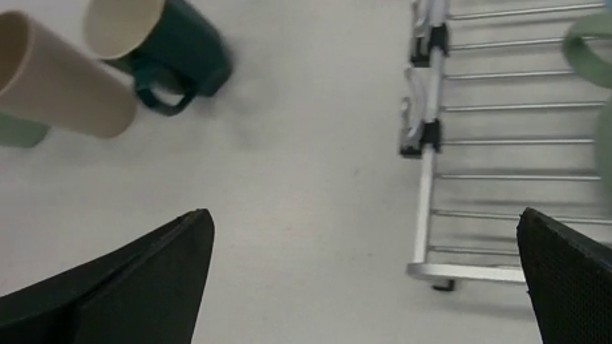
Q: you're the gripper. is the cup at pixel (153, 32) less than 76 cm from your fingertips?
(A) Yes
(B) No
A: (A)
